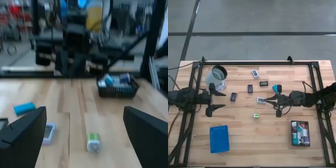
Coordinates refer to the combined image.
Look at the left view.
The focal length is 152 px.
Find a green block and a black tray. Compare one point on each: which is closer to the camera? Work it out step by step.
Green block: pixel (93, 142), depth ≈ 32.9 cm
Black tray: pixel (117, 86), depth ≈ 54.4 cm
Depths: 32.9 < 54.4
Answer: green block
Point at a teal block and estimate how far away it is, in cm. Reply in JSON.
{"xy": [25, 108], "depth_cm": 47.3}
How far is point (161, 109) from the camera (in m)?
0.50
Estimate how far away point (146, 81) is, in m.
0.71
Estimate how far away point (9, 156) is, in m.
0.06
